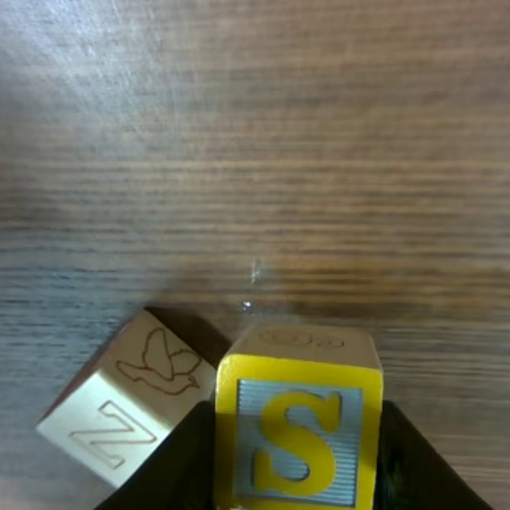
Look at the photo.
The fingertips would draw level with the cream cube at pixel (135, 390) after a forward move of 0.015 m.
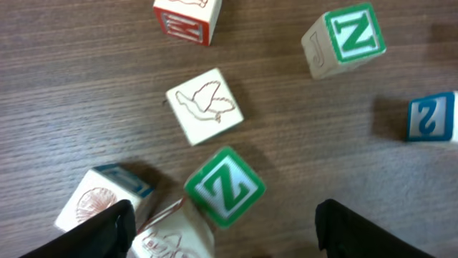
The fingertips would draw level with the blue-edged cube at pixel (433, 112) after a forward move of 0.056 m.
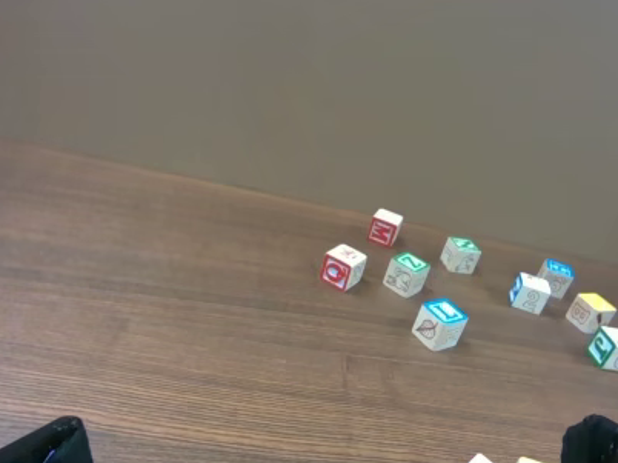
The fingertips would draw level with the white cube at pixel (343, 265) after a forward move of 0.341 m.
